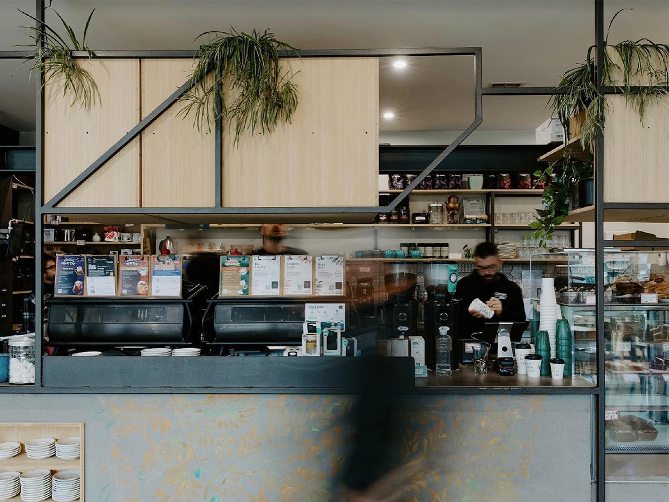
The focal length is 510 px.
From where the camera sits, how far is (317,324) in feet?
9.08

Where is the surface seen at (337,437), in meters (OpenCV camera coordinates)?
(0.01, 0.90, 2.47)

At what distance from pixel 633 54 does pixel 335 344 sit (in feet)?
7.12

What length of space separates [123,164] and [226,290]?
2.93ft

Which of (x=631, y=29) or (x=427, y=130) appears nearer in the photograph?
(x=631, y=29)

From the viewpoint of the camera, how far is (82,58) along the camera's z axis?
266cm

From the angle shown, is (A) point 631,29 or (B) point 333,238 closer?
(A) point 631,29

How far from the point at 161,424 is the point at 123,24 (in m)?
2.49

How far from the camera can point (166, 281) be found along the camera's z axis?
298 cm

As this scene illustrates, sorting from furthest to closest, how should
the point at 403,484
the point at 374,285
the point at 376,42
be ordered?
1. the point at 374,285
2. the point at 376,42
3. the point at 403,484

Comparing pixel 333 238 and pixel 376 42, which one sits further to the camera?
pixel 333 238

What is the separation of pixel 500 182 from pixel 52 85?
4590mm

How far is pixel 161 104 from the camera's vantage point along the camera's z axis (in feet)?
8.59

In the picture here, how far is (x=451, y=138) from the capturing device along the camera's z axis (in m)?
6.28

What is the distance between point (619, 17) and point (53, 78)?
131 inches

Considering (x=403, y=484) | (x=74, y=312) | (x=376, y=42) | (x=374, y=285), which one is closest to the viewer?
(x=403, y=484)

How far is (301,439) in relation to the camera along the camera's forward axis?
2551 mm

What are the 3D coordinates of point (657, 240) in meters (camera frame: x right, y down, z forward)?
(1.69, -0.05, 2.67)

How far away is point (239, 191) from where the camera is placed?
2.65 meters

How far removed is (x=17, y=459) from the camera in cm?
266

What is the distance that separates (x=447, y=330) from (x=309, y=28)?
2.15 metres

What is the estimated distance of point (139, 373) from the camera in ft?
8.45

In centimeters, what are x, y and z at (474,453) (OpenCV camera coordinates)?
(70, 100, 253)
